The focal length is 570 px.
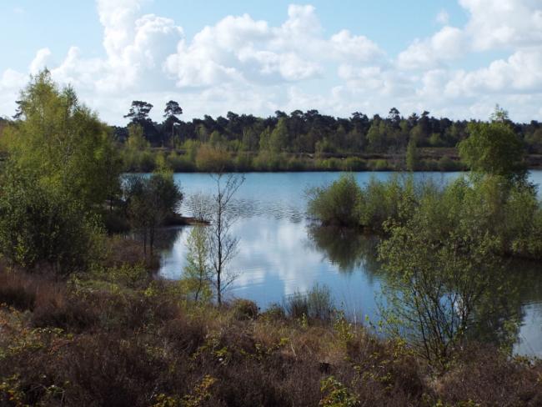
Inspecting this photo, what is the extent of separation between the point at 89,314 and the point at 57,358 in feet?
10.5

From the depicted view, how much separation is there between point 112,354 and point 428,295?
23.1ft

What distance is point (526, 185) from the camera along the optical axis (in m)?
38.3

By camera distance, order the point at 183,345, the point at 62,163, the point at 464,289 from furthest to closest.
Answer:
the point at 62,163 → the point at 464,289 → the point at 183,345

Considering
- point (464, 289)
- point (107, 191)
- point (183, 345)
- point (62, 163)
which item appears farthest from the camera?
point (107, 191)

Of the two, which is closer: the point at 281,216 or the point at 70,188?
the point at 70,188

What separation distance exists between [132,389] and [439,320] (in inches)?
294

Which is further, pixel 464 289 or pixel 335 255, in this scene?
pixel 335 255

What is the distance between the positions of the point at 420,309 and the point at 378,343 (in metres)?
1.55

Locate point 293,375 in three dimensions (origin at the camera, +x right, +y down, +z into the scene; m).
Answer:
(0.27, 2.10, 6.90)

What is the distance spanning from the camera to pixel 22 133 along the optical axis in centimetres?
3653

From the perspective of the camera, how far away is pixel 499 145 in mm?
40156

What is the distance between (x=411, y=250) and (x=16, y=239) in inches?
402

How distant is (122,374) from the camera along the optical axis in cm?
602

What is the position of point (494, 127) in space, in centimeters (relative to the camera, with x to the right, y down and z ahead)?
(1602, -546, 4056)

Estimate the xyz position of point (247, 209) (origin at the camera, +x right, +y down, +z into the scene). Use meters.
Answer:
(-2.43, 0.64, 58.03)

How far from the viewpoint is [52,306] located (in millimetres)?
9875

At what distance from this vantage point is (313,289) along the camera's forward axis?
23.3 metres

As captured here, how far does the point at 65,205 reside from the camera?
15.8 metres

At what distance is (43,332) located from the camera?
7707 millimetres

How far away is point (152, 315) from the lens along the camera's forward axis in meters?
9.62

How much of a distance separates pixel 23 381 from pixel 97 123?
124 feet
